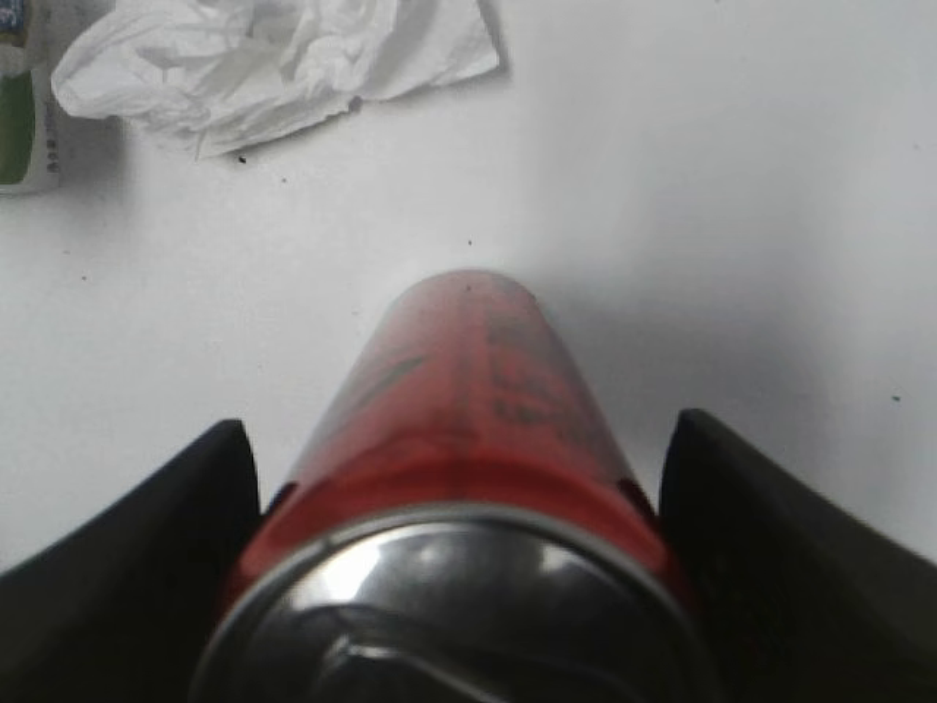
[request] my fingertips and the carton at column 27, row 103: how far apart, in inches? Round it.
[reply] 6
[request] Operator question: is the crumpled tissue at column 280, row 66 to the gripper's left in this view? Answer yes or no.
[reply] yes
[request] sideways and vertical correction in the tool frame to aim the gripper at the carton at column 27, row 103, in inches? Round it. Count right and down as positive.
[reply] -4, -2
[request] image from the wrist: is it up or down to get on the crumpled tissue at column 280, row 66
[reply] up
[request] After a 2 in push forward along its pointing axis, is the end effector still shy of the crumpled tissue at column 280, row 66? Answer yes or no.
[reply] yes
